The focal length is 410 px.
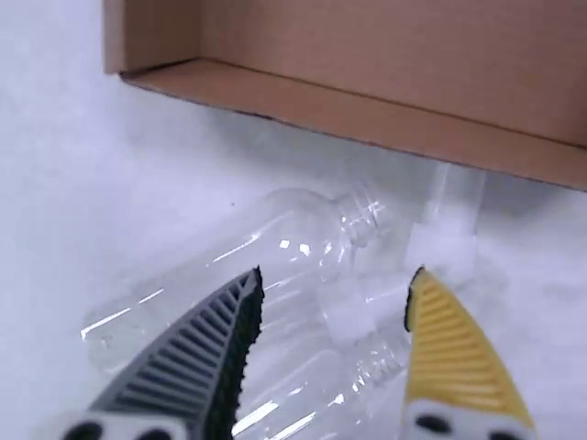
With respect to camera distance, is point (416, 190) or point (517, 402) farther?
point (416, 190)

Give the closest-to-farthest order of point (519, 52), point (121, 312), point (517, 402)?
point (517, 402)
point (519, 52)
point (121, 312)

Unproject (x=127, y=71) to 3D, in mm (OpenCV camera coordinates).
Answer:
(-37, -33, 93)

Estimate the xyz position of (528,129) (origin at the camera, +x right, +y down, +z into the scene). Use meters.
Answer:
(0.078, -0.030, 0.138)

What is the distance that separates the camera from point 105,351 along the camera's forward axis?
17.0cm

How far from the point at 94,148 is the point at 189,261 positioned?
52 millimetres

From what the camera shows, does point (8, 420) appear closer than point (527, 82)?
No

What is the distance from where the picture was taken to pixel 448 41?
0.431 ft

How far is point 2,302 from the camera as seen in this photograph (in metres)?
0.163

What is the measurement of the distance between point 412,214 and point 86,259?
0.124 metres

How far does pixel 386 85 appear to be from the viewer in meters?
0.136

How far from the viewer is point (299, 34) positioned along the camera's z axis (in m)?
0.135

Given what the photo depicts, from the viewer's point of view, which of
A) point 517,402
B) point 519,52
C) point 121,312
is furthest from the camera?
point 121,312

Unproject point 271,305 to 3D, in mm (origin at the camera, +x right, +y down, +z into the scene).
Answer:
(-10, 34, 166)

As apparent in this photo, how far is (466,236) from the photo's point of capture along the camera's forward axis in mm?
145

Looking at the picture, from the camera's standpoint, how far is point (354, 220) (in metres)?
0.154

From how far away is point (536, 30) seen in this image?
13.1 cm

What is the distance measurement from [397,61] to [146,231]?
10.6cm

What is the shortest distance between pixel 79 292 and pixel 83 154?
0.180ft

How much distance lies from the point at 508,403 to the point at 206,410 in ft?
0.189

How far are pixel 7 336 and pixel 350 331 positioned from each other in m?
0.139

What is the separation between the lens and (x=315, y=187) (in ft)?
0.494

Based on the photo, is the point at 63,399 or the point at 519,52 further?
the point at 63,399
